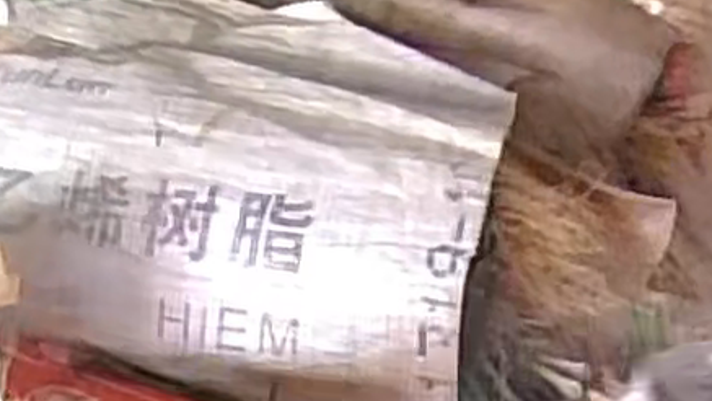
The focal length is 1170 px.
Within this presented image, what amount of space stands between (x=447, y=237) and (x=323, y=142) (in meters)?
0.108

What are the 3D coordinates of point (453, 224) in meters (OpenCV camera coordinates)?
(0.056, 0.013, 0.668)

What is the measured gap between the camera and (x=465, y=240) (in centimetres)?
66.3

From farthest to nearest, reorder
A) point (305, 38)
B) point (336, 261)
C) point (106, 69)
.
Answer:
point (305, 38) → point (106, 69) → point (336, 261)

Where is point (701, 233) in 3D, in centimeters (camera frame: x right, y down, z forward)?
(28.9, 2.8, 97.8)

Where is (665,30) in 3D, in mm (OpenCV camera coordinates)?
(282, -155, 1061)

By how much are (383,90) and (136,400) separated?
0.294 metres

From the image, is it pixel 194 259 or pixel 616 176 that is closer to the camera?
pixel 194 259

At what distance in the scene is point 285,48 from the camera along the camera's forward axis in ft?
2.893

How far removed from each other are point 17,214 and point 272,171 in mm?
165

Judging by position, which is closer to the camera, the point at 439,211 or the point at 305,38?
the point at 439,211

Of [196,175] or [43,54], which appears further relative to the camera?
[43,54]

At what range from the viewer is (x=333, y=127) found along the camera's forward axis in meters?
0.732

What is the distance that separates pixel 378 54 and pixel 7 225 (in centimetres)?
29.9

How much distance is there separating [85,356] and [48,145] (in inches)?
5.42

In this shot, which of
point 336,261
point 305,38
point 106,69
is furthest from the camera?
point 305,38

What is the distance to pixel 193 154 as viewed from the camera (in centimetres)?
71.9

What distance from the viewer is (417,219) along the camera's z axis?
668 mm

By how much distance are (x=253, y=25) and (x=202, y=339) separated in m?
0.313

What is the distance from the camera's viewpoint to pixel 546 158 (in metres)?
0.890

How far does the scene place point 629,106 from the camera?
1.005 metres

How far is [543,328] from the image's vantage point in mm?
759

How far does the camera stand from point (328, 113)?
2.446ft
